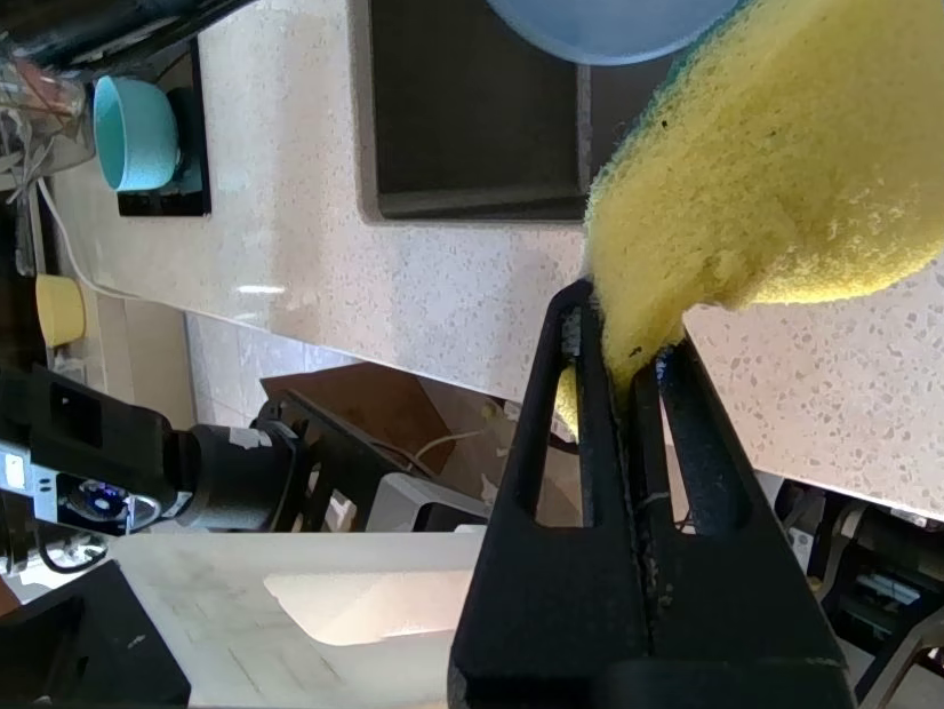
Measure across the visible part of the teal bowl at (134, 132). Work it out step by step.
Physical size: about 8.5 cm
Edges: (95, 137), (176, 128)
Size in the image = sqrt((176 - 95)^2 + (137 - 128)^2) = 81 px
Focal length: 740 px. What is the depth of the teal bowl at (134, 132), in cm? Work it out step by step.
Depth = focal length * physical size / size in the image = 740 * 8.5 / 81 = 77.7 cm
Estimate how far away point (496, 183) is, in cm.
60.5
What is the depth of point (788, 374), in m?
0.296
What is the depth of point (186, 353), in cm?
340.8
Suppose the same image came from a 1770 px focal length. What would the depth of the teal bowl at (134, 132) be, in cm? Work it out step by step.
Depth = focal length * physical size / size in the image = 1770 * 8.5 / 81 = 185.7 cm
